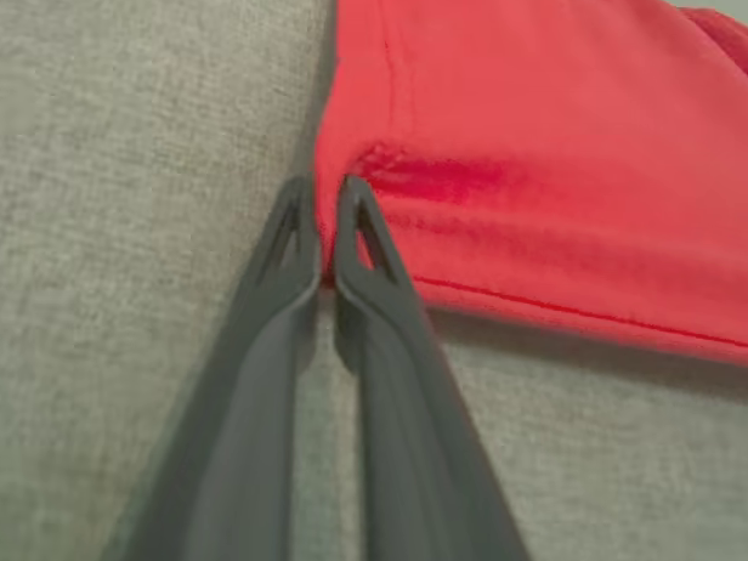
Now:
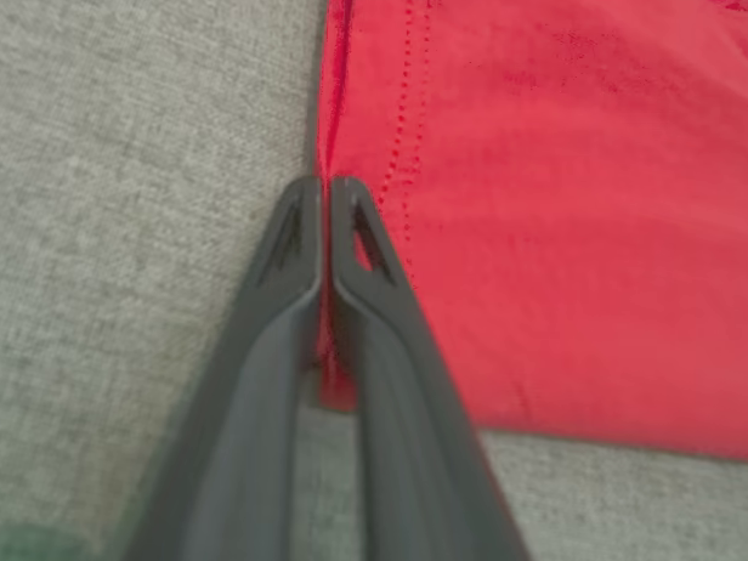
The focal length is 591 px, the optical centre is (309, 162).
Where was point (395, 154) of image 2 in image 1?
moved
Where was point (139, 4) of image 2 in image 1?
[107, 271]
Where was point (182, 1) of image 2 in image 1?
[155, 256]
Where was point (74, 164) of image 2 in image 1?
[41, 514]
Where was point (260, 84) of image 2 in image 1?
hidden
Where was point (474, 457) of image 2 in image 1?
on the gripper
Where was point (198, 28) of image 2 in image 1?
[174, 288]
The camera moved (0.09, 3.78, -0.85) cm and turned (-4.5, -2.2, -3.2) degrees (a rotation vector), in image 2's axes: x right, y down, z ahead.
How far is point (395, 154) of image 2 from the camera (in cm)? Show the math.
Same point in image 1: it moved, so can't triangulate
Depth by eye ≈ 11.5 cm
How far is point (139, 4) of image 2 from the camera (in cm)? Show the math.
Same point in image 1: (107, 271)
Lens distortion: small
Corrected for the turn = (107, 271) rotated by (4.5, 2.2, 3.2) degrees = (130, 212)
Disparity in y = 212 − 4 = 208 px
Pixels from centre = 212 − 162 = 50 px
Depth = (focal length × move down − pixels from centre × move ahead) / disparity = (591 × 3.78 − 50 × (-0.85)) / 208 = (2233.98 − (-42.5)) / 208 = 2276.48 / 208 = 10.9 cm
